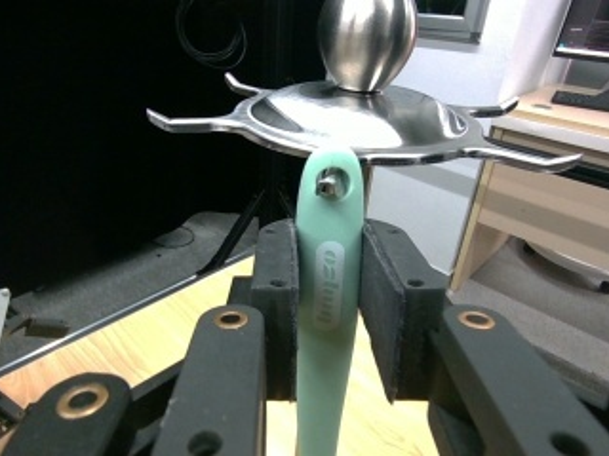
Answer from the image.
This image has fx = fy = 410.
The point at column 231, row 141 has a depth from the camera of 178.7 centimetres.
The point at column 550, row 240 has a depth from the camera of 135.2 centimetres.
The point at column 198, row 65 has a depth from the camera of 153.1 centimetres.
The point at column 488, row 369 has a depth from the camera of 5.8 centimetres.
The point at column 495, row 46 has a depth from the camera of 123.9 centimetres.
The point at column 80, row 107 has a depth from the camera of 127.1 centimetres.
